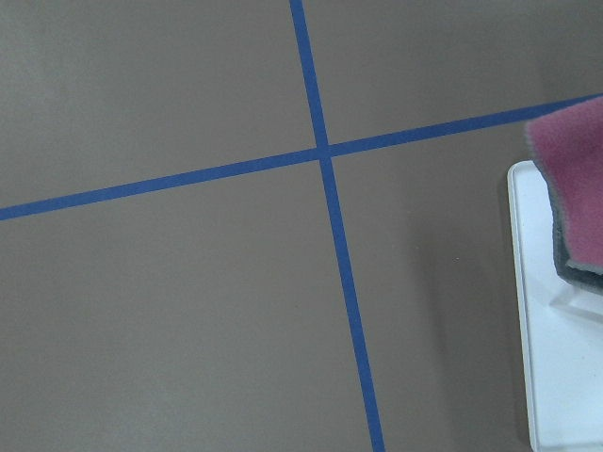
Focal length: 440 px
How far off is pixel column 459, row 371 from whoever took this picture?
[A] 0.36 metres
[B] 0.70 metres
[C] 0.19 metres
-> [A] 0.36 metres
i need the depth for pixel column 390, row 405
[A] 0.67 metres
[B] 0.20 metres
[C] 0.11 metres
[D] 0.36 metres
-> [D] 0.36 metres
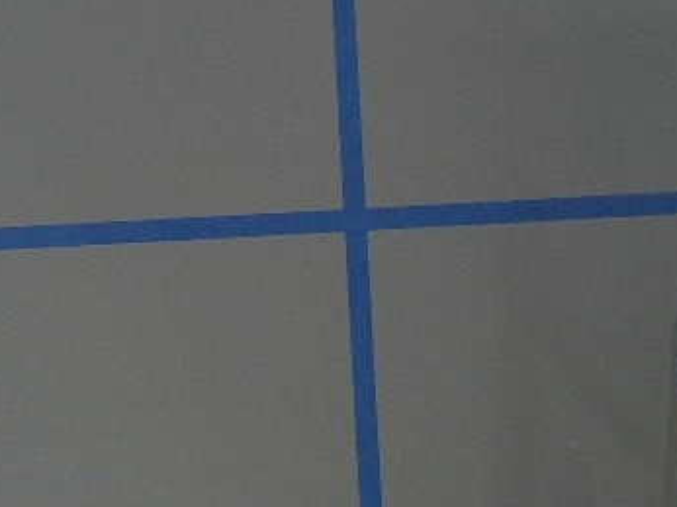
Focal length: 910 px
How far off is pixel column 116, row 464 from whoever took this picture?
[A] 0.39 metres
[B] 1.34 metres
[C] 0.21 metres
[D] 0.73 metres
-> [A] 0.39 metres
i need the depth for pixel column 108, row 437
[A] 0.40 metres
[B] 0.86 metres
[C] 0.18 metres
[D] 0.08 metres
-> [A] 0.40 metres
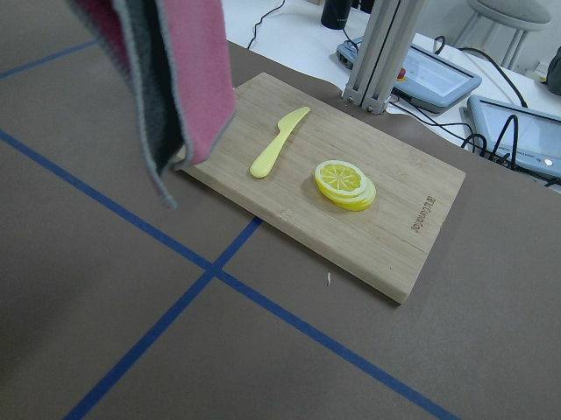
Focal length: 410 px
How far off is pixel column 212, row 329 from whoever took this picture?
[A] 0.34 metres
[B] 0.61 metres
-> [A] 0.34 metres
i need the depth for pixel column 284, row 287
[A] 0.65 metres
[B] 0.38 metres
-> [B] 0.38 metres
